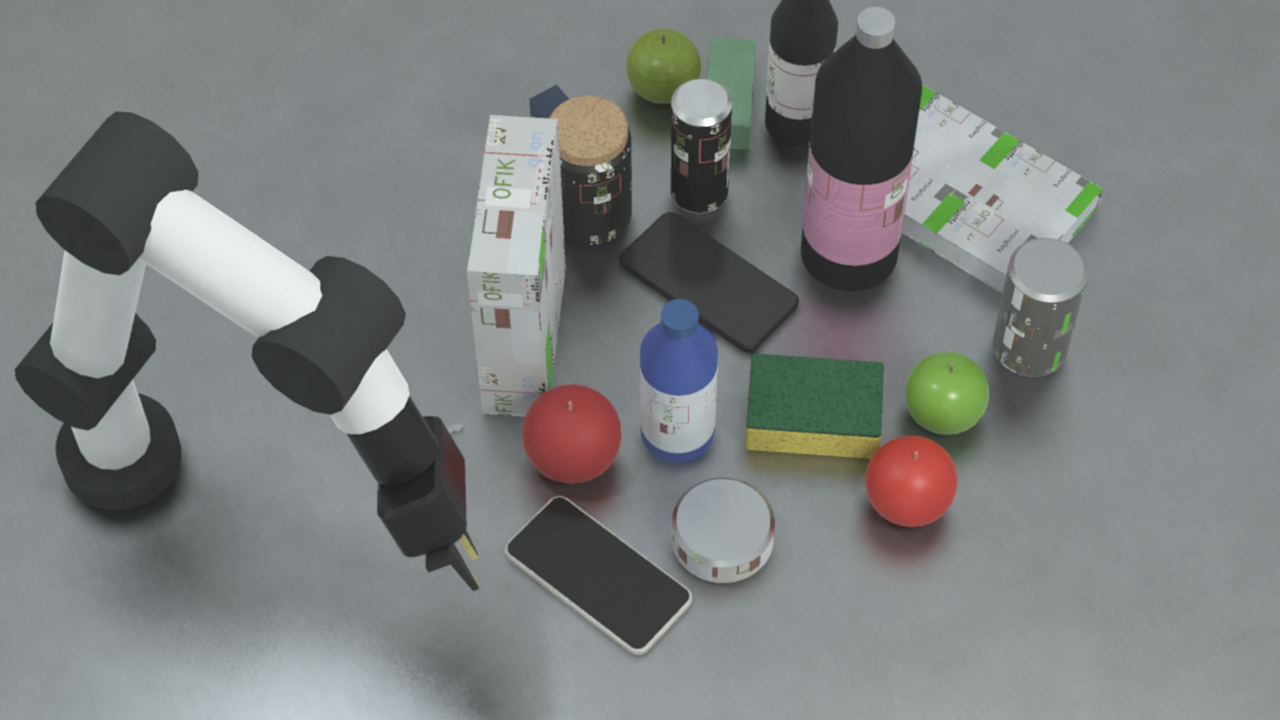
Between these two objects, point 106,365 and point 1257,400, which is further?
point 1257,400

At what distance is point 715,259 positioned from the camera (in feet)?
7.024

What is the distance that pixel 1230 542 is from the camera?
78.33 inches

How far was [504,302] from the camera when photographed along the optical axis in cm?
191.7

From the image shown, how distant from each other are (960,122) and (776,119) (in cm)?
16.9

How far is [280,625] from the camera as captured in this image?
1.951 metres

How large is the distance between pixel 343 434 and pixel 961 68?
27.24 inches

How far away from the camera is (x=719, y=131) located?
6.835 ft

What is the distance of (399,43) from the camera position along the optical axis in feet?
7.523

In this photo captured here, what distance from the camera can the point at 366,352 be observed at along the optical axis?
1.684 m

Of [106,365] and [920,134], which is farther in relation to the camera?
[920,134]

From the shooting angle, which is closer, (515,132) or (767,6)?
(515,132)

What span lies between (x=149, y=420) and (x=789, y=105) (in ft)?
2.092

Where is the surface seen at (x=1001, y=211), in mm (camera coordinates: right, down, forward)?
(324, -133, 2143)

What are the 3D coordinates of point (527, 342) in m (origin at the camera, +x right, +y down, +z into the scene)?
(-0.092, -0.014, 1.962)

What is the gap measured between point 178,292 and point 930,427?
2.222ft

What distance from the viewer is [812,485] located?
2021mm
